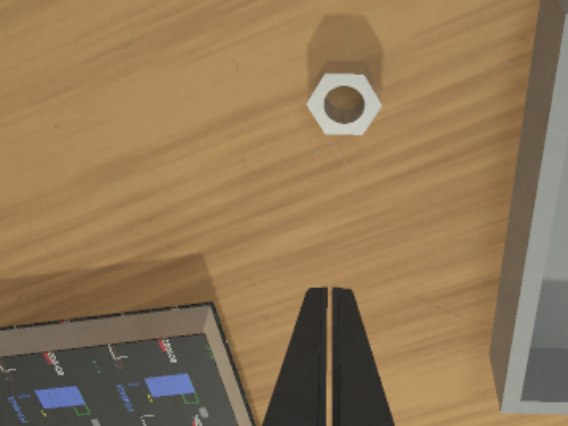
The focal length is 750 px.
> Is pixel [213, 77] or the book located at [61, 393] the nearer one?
Pixel [213, 77].
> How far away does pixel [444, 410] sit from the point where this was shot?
0.396 m.
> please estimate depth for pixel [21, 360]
0.368 m.
